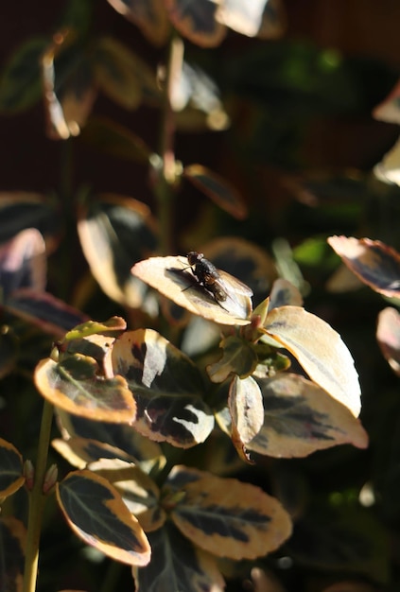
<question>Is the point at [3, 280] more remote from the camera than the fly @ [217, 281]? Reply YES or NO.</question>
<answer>YES</answer>
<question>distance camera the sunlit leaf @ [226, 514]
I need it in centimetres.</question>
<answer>13.7 cm</answer>
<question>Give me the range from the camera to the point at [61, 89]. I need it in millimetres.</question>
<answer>179 mm</answer>
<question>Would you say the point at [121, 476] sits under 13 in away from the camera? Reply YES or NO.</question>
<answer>YES</answer>
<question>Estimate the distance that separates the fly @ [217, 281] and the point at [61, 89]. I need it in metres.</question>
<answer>0.063 m</answer>
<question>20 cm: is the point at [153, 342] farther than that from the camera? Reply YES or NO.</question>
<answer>NO</answer>
